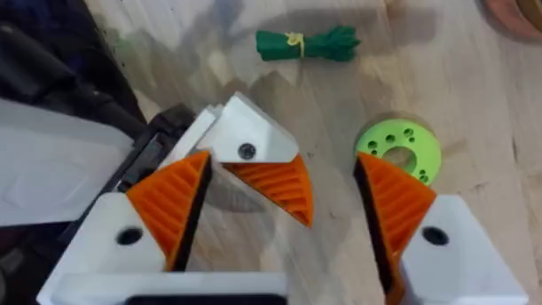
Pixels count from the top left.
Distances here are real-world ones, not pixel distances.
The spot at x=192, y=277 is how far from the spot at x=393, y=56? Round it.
0.30 metres.
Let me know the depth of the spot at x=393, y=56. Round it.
0.32 metres.
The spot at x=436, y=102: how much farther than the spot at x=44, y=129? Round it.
0.18 metres.
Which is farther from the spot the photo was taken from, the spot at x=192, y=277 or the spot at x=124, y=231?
The spot at x=124, y=231.
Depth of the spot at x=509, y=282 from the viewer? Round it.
0.10 metres.
